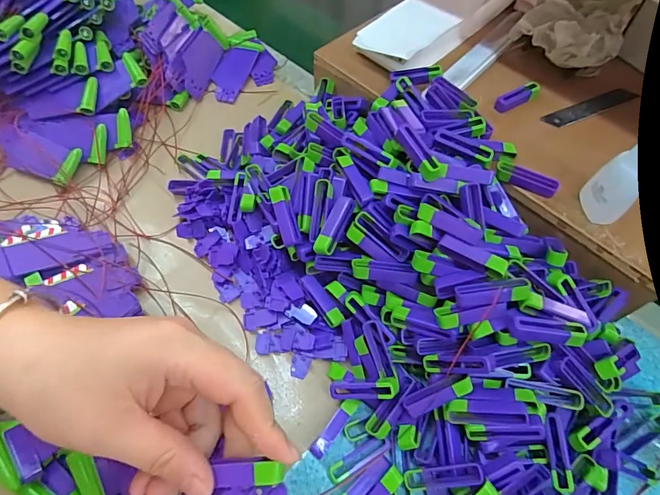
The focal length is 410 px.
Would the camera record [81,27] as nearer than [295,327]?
No

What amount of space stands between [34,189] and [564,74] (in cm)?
50.2

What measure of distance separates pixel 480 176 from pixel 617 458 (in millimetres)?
199

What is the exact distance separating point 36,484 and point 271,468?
6.77 inches

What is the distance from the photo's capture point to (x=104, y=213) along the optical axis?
372mm

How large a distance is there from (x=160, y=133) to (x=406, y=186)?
26.7 centimetres

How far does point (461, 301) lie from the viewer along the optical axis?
26.9 centimetres

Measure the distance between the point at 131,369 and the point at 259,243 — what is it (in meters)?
0.166

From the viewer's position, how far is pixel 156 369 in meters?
0.181

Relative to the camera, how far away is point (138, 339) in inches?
7.31

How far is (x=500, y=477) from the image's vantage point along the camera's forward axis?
25.1cm

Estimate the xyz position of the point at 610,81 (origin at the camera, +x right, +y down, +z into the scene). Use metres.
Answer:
(0.261, -0.155, 0.386)

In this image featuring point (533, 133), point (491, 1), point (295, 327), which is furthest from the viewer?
point (491, 1)

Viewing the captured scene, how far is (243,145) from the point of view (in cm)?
40.3

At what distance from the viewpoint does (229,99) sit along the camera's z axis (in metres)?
0.449

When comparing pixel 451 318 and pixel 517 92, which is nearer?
pixel 451 318

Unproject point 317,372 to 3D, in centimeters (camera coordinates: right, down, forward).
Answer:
(-1.0, 9.3, 30.9)

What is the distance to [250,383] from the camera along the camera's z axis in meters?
0.186

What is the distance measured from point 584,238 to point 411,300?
0.451ft

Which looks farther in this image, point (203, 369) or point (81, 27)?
point (81, 27)

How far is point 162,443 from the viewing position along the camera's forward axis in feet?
0.605

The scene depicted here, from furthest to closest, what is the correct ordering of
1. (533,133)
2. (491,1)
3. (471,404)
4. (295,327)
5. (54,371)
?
1. (491,1)
2. (533,133)
3. (295,327)
4. (471,404)
5. (54,371)

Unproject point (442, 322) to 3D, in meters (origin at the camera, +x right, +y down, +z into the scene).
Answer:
(0.072, 0.048, 0.264)
